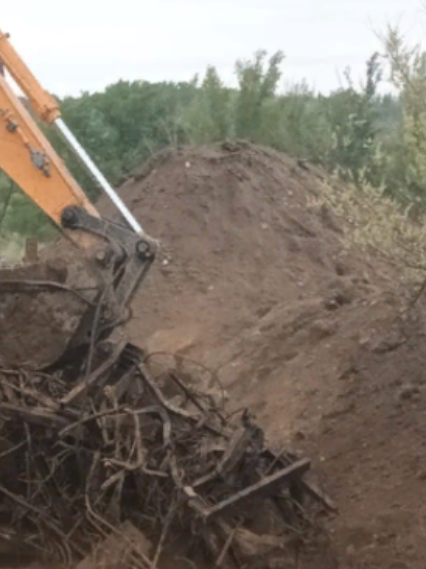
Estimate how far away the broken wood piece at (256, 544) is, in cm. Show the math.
Edge pixels: (232, 535), (284, 547)
Actual size ≈ 28.1 cm
Size in the image = sqrt((284 - 232)^2 + (547 - 535)^2) = 53 px
Focal length ≈ 1370 px
Depth = focal length * actual size / size in the image = 1370 * 28.1 / 53 = 726.4 cm
